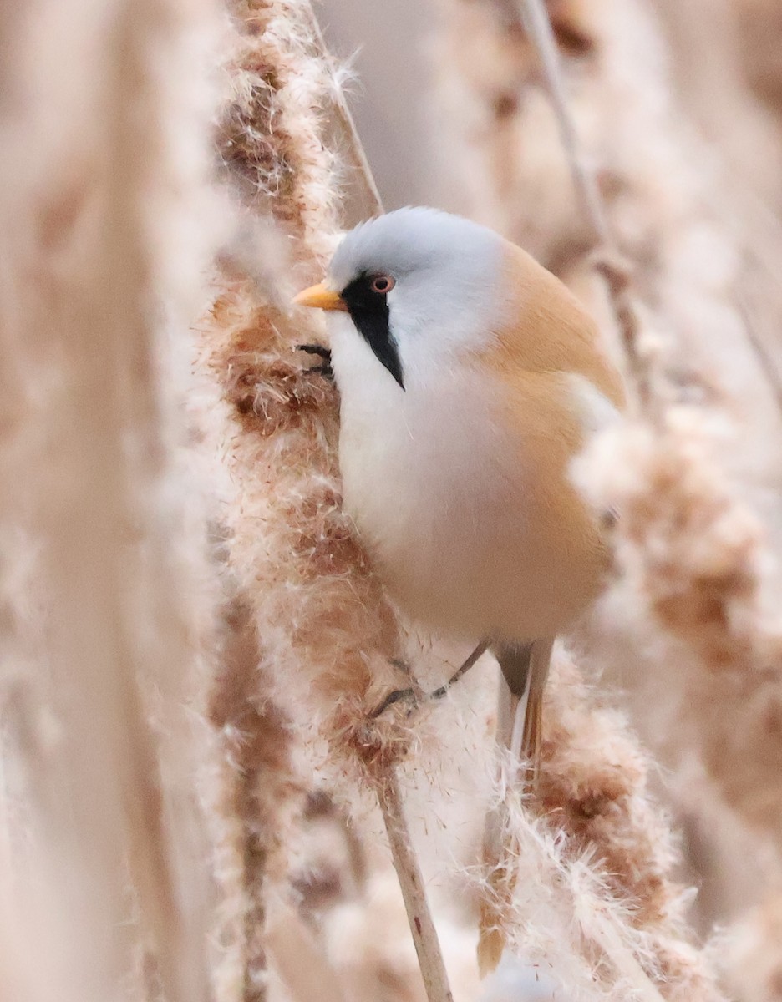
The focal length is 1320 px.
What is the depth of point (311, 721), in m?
0.208
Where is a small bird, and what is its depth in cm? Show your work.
Pixel: (467, 436)
Edge pixels: (415, 207), (535, 765)
Span in pixels = √((535 - 415)² + (765 - 207)²) = 571 px
Real span ≈ 9.3 cm
Distance = focal length × real span / span in pixels = 1320 × 9.3 / 571 = 21.5 cm
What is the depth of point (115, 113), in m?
0.174
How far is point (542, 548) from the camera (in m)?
0.215
